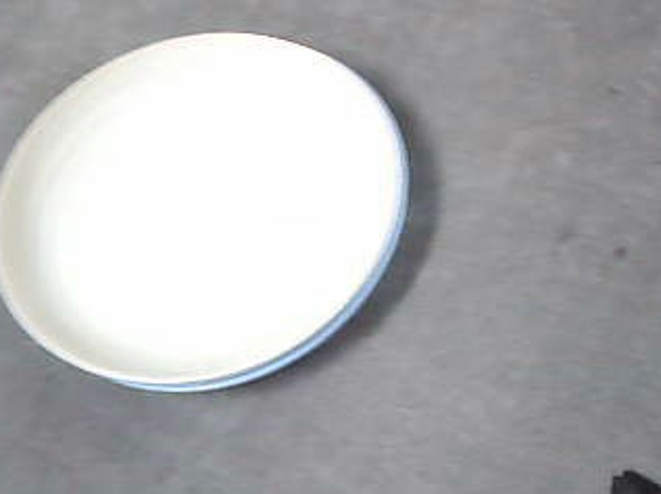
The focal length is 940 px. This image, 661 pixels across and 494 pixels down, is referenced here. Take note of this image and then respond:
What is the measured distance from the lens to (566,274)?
42.3 cm

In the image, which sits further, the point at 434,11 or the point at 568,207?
the point at 434,11

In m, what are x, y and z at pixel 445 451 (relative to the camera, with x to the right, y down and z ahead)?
(0.048, 0.086, 0.397)

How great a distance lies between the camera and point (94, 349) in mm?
441

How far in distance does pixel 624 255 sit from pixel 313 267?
13.7 cm

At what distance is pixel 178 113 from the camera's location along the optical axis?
508mm

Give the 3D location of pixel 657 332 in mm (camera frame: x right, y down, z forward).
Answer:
(136, 36, 403)

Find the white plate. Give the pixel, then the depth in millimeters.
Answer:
(194, 205), 480 millimeters

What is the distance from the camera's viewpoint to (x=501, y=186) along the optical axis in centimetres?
45.2

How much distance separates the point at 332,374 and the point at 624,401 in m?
0.123

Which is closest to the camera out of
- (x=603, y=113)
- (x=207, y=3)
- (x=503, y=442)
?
(x=503, y=442)

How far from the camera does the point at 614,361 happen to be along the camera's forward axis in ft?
1.314

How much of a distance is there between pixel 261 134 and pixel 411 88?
81 millimetres

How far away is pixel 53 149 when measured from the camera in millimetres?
501

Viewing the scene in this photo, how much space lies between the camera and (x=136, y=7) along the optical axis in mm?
565

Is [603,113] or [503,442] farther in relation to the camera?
[603,113]

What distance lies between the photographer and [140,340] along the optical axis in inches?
17.53

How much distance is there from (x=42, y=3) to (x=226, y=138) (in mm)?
181
